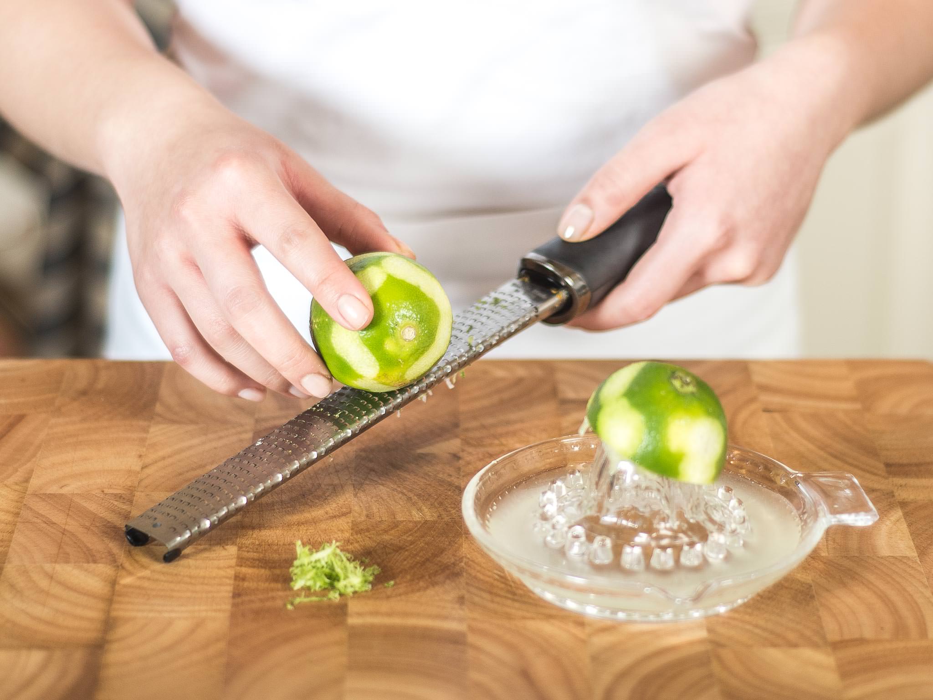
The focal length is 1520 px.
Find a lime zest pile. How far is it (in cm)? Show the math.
Location: (327, 573)
Endpoints: (289, 572), (394, 581)
Apparent size = sqrt((394 - 289)**2 + (581 - 572)**2) = 105 px
Actual size ~ 3.8 cm
Distance from the camera = focal length * actual size / apparent size = 1520 * 3.8 / 105 = 55.0 cm
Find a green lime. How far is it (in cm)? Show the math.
Location: (662, 421)
Endpoints: (598, 386), (725, 456)
Apparent size = sqrt((725 - 598)**2 + (456 - 386)**2) = 145 px
Actual size ~ 5.1 cm
Distance from the camera = focal length * actual size / apparent size = 1520 * 5.1 / 145 = 53.5 cm
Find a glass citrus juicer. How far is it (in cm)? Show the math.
Location: (652, 527)
Endpoints: (468, 527), (870, 523)
Apparent size = sqrt((870 - 468)**2 + (527 - 523)**2) = 402 px
Actual size ~ 15.0 cm
Distance from the camera = focal length * actual size / apparent size = 1520 * 15.0 / 402 = 56.7 cm
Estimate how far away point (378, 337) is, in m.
0.57
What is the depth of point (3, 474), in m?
0.61
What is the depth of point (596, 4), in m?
0.76
